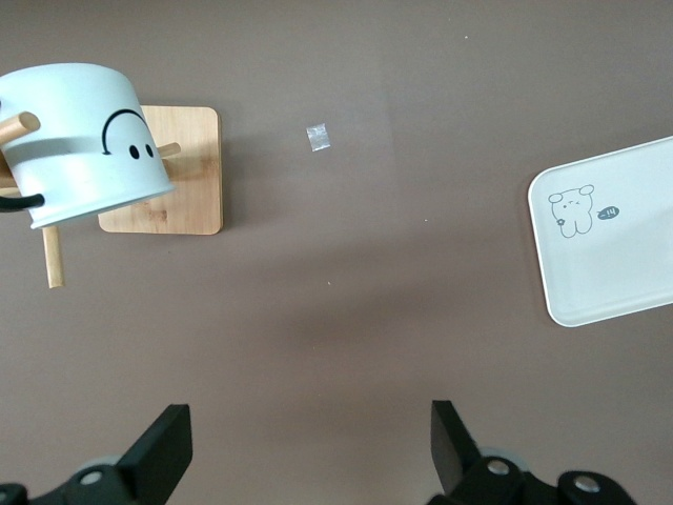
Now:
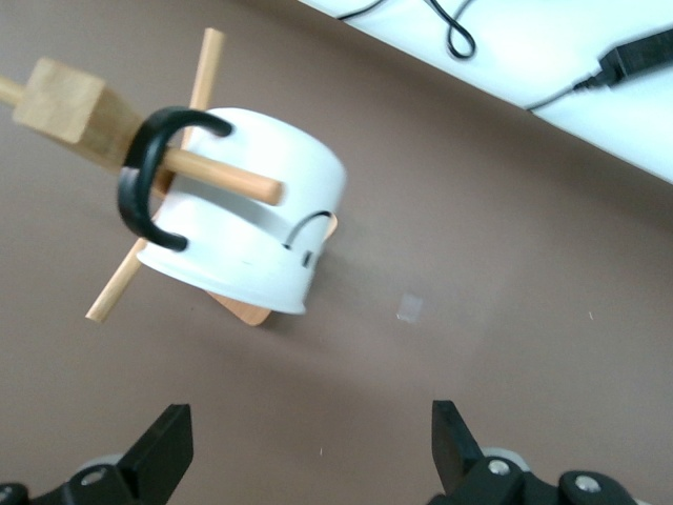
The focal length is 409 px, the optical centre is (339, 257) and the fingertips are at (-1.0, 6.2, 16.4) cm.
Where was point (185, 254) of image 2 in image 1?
[49, 202]
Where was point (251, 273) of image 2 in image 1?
[98, 185]
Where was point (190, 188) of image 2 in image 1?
[15, 159]
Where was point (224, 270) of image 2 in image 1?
[82, 195]
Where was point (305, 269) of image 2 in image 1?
[141, 160]
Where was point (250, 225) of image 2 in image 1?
[68, 156]
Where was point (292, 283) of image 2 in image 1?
[139, 174]
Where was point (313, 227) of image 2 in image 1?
[116, 127]
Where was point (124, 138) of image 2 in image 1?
out of view
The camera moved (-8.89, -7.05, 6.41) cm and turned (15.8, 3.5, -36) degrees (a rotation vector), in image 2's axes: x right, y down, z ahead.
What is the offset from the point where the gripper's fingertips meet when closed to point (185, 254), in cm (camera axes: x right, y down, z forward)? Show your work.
In image 1: (49, 202)
Lens distortion: small
Corrected for the turn = (49, 202) rotated by (-15.8, -3.5, 36) degrees = (83, 142)
Shift in y = 142 - 254 = -112 px
Pixels from centre = 142 - 257 = -115 px
Depth = (focal length * move down - pixels from centre * move ahead) / shift = (409 * (-7.05) - (-115) * 6.41) / (-112) = (-2883.45 - (-737.15)) / (-112) = -2146.3 / (-112) = 19.2 cm
Right of the camera = (x - centre x) * depth / focal length = (185 - 339) * 19.2 / 409 = -7.2 cm
Down from the camera = (y - centre y) * depth / focal length = (254 - 257) * 19.2 / 409 = -0.1 cm
From the fingertips = (right, down, depth) - fingertips = (-7.2, -0.1, 19.2) - (-1.0, 6.2, 16.4) = (-6.2, -6.3, 2.8) cm
Between the fingers? no
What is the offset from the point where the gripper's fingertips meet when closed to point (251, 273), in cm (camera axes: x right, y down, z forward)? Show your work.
In image 1: (98, 185)
Lens distortion: small
Corrected for the turn = (98, 185) rotated by (-15.8, -3.5, 36) degrees = (133, 159)
Shift in x = 133 - 251 = -118 px
Pixels from centre = 133 - 339 = -206 px
Depth = (focal length * move right - pixels from centre * move ahead) / shift = (409 * (-8.89) - (-206) * 6.41) / (-118) = (-3636.01 - (-1320.46)) / (-118) = -2315.55 / (-118) = 19.6 cm
Right of the camera = (x - centre x) * depth / focal length = (251 - 339) * 19.6 / 409 = -4.2 cm
Down from the camera = (y - centre y) * depth / focal length = (273 - 257) * 19.6 / 409 = 0.8 cm
From the fingertips = (right, down, depth) - fingertips = (-4.2, 0.8, 19.6) - (-1.0, 6.2, 16.4) = (-3.2, -5.4, 3.2) cm
Between the fingers? no
